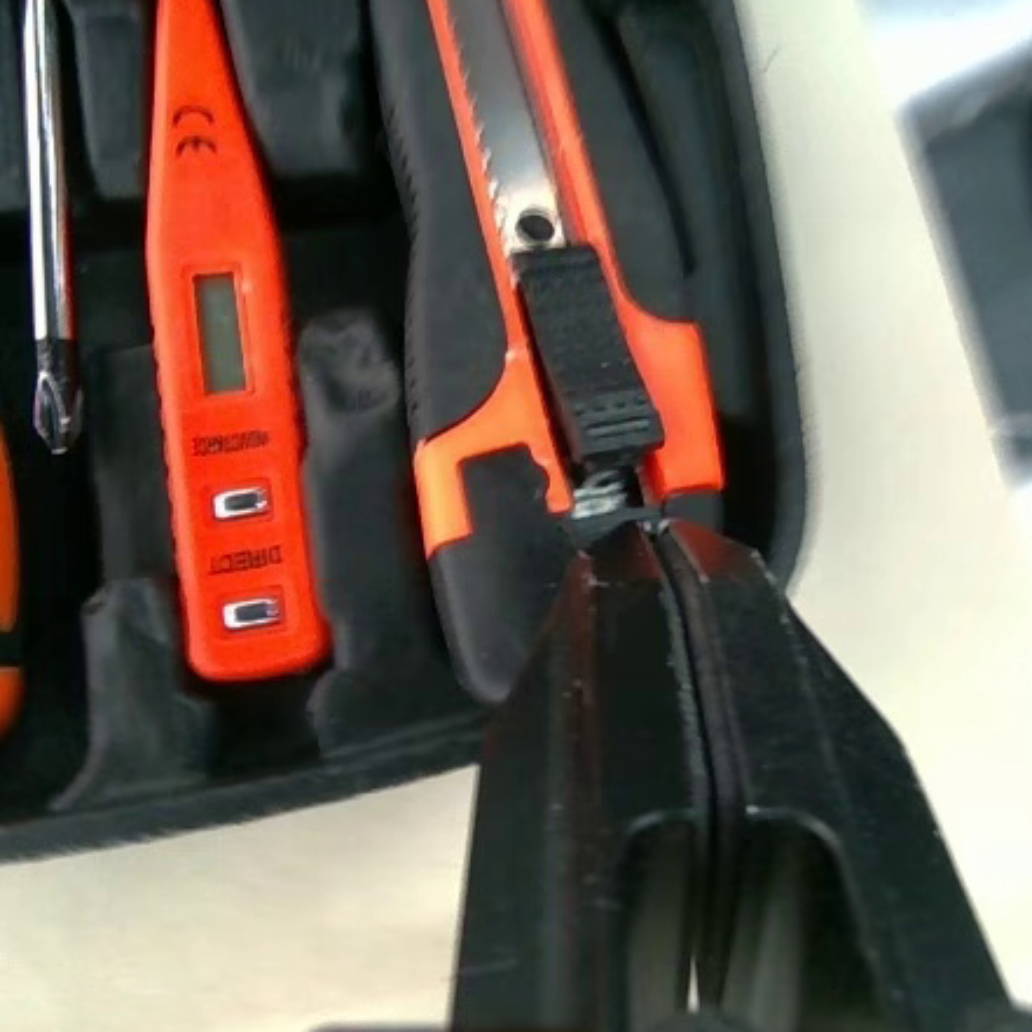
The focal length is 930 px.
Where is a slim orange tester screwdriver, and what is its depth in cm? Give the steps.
Pixel: (223, 424)
Edges: (153, 319), (286, 303)
Span in pixels = sqrt((286 - 153)^2 + (319 - 303)^2) = 134 px
Physical span ≈ 1.7 cm
Distance = focal length * physical span / span in pixels = 930 * 1.7 / 134 = 11.8 cm
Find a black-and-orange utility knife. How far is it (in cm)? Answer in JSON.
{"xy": [562, 293], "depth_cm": 12.0}
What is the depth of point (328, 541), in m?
0.12
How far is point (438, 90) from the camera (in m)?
0.13
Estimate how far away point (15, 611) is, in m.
0.12
